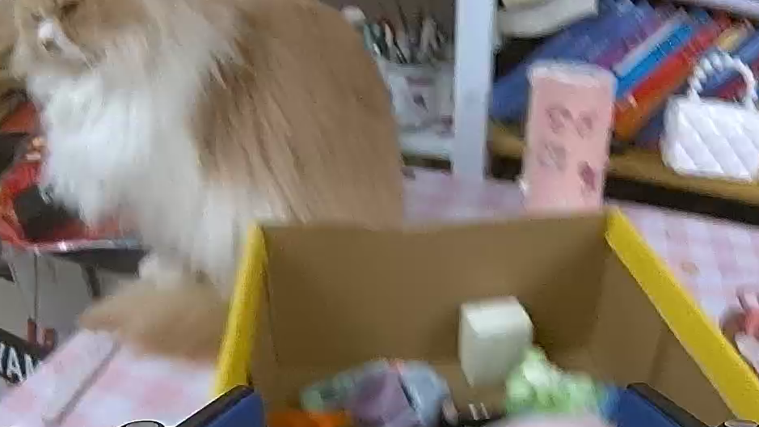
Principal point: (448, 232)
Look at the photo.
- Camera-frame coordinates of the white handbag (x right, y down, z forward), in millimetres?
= [313, -135, 638]
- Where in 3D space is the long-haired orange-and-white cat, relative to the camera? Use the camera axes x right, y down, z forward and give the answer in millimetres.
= [-164, -91, 374]
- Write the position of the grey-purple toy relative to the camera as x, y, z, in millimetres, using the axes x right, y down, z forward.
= [-26, 87, 333]
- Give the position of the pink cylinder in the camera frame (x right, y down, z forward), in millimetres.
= [117, -103, 562]
